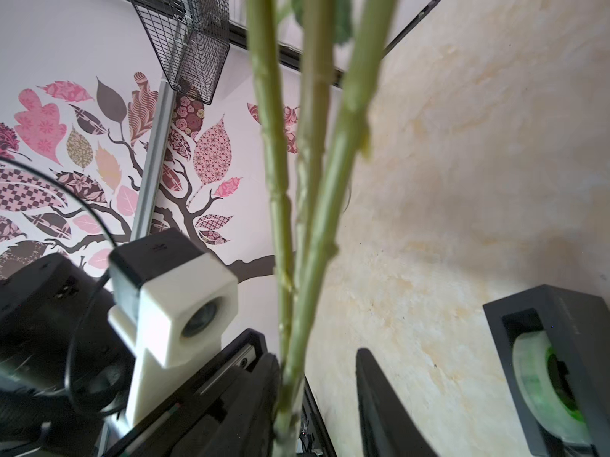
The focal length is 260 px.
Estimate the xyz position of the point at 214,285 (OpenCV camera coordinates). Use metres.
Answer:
(-0.038, 0.022, 0.111)

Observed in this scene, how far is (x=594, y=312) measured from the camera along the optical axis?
15.3 cm

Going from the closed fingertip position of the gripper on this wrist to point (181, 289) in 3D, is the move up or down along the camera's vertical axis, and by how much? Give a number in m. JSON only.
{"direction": "up", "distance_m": 0.025}

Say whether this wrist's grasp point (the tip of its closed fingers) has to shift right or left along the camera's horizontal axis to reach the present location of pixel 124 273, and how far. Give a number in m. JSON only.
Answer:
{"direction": "left", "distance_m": 0.079}

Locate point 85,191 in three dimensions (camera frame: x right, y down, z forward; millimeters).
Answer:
(-498, -79, 606)

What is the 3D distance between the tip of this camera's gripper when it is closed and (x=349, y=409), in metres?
0.40

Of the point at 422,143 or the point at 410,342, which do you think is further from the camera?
the point at 422,143

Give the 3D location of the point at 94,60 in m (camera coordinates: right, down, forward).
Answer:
(-0.469, -0.352, 0.584)

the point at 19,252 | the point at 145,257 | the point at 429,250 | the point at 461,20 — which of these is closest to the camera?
the point at 145,257

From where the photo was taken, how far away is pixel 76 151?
59.4cm

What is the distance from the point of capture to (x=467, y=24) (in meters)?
0.33

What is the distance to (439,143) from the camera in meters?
0.34

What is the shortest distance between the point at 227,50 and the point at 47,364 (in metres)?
0.68

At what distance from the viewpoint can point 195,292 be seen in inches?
4.19

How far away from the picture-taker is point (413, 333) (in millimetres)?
317

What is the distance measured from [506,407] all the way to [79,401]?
30.7 cm

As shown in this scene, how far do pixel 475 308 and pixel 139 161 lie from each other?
71.4 centimetres

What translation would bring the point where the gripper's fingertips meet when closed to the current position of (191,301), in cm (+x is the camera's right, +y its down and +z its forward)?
(-4.9, -2.1, 0.7)

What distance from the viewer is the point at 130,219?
634mm

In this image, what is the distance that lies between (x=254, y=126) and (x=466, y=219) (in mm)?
573

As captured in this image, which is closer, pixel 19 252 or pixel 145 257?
pixel 145 257

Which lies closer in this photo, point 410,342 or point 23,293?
point 23,293

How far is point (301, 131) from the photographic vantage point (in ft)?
0.19

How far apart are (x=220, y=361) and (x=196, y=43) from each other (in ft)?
2.24

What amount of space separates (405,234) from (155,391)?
334 mm

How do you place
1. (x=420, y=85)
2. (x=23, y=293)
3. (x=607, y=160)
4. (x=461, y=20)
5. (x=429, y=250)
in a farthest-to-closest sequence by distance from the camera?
(x=420, y=85) > (x=461, y=20) > (x=429, y=250) > (x=607, y=160) > (x=23, y=293)

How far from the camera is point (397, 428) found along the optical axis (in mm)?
62
